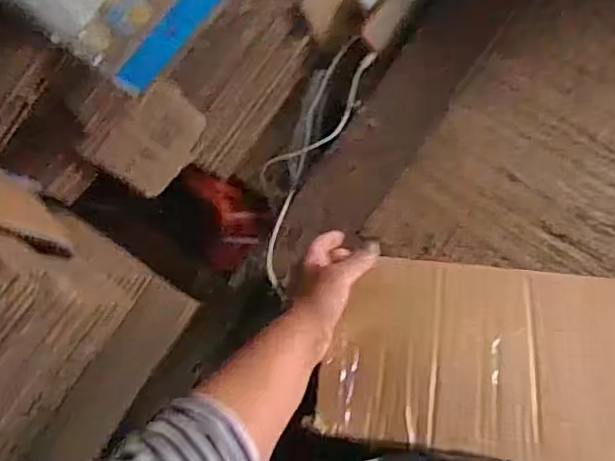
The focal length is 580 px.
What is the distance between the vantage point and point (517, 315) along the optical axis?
542 mm

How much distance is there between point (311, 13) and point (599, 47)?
32.2 centimetres

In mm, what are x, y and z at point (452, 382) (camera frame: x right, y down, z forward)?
(123, 128, 502)

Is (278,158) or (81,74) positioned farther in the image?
(278,158)

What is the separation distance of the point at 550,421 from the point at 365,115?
14.63 inches

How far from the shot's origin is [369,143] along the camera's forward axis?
668 millimetres

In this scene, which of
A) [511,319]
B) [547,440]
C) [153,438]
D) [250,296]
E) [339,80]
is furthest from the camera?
[250,296]

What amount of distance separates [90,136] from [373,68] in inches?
12.87

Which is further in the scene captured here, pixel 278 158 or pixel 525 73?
pixel 278 158

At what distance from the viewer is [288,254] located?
0.692 metres

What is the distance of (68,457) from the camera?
2.247ft

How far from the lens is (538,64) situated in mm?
635

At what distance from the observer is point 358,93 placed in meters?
0.685

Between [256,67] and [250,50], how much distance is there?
0.84 inches

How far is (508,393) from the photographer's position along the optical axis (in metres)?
0.493

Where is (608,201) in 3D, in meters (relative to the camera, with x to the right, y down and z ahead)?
(0.328, -0.033, 0.632)

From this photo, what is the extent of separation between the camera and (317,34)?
667 mm

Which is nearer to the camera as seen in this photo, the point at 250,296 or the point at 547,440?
the point at 547,440

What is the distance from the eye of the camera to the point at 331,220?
0.672 m

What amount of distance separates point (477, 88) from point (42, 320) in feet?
1.707

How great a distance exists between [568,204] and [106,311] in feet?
1.697

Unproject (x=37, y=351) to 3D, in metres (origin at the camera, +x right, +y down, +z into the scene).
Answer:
(-0.272, 0.121, 0.594)

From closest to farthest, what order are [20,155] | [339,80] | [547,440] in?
1. [547,440]
2. [20,155]
3. [339,80]
